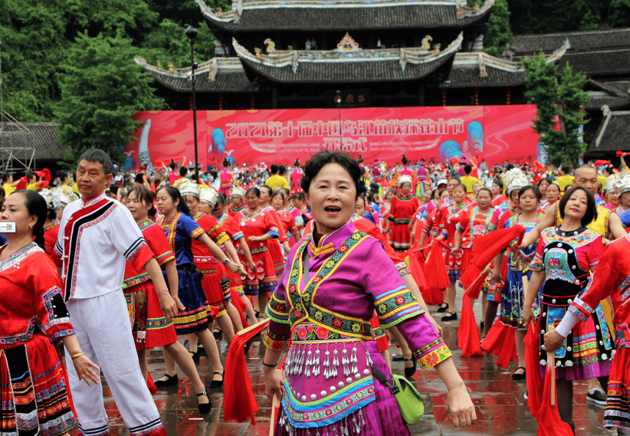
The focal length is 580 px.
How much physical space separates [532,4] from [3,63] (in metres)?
39.4

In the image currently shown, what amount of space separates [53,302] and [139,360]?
196cm

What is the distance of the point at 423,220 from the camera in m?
9.23

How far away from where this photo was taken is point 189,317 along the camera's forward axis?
515 cm

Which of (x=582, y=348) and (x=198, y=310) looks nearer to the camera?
(x=582, y=348)

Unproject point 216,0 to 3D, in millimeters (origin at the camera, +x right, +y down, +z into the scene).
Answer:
(-7307, -16059, 43000)

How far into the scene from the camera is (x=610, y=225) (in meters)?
4.34

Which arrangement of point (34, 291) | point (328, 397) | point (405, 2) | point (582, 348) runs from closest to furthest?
point (328, 397) → point (34, 291) → point (582, 348) → point (405, 2)

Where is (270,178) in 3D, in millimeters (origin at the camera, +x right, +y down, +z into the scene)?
(-822, -735, 10859)

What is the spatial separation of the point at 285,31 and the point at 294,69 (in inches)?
205

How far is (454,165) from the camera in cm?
2212

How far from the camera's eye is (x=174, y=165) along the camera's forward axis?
17.2 m

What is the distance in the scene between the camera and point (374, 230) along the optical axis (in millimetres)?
4695

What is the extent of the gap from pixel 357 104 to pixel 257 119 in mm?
5607

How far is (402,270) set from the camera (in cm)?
411

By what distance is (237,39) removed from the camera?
34.7 m

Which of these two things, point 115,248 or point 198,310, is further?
point 198,310

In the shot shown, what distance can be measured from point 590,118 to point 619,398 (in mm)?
33195

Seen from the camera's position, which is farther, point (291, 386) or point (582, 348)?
point (582, 348)

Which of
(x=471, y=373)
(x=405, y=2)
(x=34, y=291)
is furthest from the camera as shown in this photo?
(x=405, y=2)

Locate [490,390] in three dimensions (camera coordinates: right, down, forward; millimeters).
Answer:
(1513, 1488, 5023)

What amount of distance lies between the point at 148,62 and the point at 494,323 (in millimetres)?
33692

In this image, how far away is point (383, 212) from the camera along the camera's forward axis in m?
12.1
